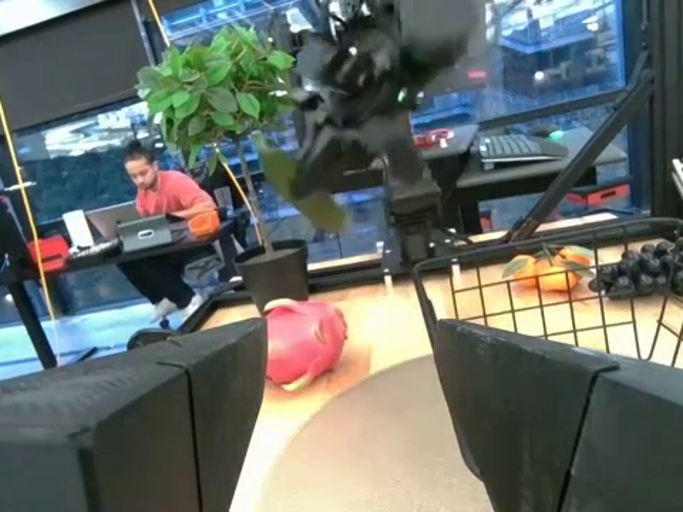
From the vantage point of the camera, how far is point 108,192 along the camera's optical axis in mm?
3771

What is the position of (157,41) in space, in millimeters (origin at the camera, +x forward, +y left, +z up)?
(3435, 1414, 1640)

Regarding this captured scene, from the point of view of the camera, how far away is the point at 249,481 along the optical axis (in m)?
0.404

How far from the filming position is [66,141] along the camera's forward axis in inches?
143.56

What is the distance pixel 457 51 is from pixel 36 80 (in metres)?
4.186

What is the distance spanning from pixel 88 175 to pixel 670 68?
4.026 m

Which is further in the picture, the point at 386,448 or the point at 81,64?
the point at 81,64

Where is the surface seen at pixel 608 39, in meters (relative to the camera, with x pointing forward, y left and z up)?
(3.227, -1.802, 1.472)

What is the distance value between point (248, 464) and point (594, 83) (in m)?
3.698

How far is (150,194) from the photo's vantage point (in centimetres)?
319.8

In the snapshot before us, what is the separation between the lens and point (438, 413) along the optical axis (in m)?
0.438

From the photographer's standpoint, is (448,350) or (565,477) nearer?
(565,477)

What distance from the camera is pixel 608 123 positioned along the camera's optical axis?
28.17 inches

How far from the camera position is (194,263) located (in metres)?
3.409

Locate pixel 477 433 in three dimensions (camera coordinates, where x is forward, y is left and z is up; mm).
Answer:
(92, -27, -35)

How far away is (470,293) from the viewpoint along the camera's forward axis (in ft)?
2.294

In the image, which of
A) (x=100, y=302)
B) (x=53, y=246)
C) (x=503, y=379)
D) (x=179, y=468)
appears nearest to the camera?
(x=179, y=468)

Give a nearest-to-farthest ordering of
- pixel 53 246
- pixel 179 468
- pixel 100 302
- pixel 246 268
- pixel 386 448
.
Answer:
pixel 179 468 < pixel 386 448 < pixel 246 268 < pixel 53 246 < pixel 100 302

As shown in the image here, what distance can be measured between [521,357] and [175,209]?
343.1cm

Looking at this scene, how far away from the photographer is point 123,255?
9.898 feet

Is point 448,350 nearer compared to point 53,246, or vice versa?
point 448,350

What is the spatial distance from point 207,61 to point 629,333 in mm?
602

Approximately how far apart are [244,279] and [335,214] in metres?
0.353
